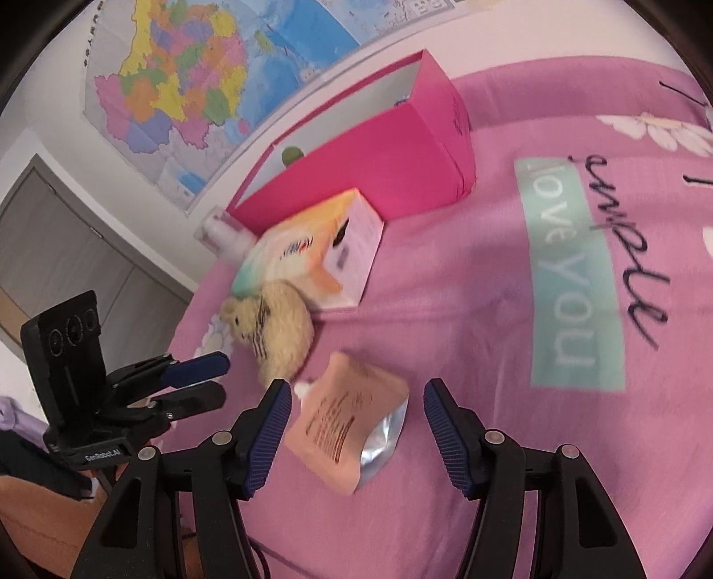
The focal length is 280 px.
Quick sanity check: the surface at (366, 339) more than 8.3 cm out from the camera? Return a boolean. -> True
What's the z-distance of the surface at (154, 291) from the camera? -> 119.8 cm
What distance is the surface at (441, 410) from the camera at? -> 9.2 cm
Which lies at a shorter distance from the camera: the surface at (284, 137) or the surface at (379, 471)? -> The surface at (379, 471)
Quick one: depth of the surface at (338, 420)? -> 13.7 cm
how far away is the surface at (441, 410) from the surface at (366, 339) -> 9.1 cm
